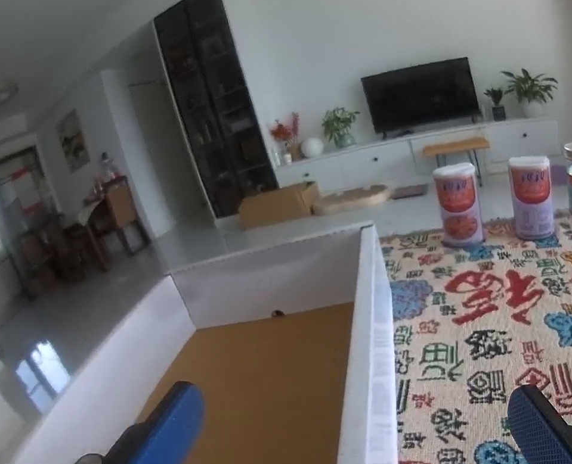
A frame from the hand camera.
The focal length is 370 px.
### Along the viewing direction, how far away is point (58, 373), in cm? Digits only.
181

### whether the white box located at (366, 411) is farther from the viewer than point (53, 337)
nope

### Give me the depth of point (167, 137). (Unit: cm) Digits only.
415

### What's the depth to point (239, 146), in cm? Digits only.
322

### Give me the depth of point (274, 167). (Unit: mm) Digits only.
3138

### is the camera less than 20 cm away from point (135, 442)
yep

